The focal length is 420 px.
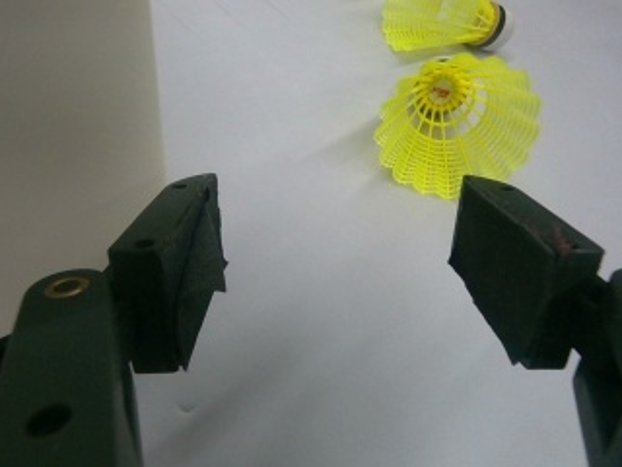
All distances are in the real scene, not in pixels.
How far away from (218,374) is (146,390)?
0.069 feet

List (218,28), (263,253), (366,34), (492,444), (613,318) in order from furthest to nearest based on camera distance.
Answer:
(366,34) → (218,28) → (263,253) → (492,444) → (613,318)

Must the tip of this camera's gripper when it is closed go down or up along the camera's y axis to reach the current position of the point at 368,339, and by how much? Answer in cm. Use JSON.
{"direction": "down", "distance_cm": 4.1}

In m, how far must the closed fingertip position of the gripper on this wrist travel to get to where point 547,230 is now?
0.048

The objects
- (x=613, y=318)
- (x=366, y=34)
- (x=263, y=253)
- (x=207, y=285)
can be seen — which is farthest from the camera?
(x=366, y=34)

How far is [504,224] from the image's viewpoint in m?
0.087

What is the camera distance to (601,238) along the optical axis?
19.5 cm

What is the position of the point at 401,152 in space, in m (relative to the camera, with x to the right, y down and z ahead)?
(0.042, -0.037, 0.195)

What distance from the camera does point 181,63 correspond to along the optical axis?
216 mm

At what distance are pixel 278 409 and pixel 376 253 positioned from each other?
70 mm

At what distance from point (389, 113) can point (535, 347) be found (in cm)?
12.3

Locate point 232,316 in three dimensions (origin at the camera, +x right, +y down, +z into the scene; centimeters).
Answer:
(-2.6, 2.8, 14.2)

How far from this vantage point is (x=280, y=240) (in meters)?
0.163

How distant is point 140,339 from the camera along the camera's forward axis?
78 mm

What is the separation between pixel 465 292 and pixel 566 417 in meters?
0.053

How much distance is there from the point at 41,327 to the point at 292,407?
83 mm

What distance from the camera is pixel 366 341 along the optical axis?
145 mm

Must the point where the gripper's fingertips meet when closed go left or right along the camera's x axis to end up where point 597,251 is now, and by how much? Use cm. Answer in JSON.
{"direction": "right", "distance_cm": 4.4}

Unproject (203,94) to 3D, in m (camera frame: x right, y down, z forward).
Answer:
(-0.052, -0.067, 0.205)

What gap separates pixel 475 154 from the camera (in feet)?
0.640

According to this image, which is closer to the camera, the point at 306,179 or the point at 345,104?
the point at 306,179

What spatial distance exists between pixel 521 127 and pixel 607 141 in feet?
0.371

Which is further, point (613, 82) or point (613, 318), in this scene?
point (613, 82)

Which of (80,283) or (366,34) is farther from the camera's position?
(366,34)

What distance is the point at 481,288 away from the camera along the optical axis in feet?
0.318

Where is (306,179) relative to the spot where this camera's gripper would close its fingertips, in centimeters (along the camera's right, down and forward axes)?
(-0.8, -1.9, 7.7)

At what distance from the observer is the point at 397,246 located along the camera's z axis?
0.562ft
